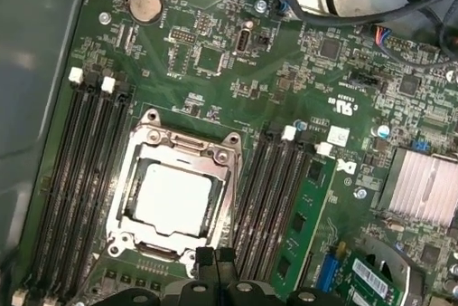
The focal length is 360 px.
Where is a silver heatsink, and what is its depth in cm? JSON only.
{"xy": [424, 188], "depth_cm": 22.9}
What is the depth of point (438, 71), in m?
0.236
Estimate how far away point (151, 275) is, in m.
0.243
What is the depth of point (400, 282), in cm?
17.8
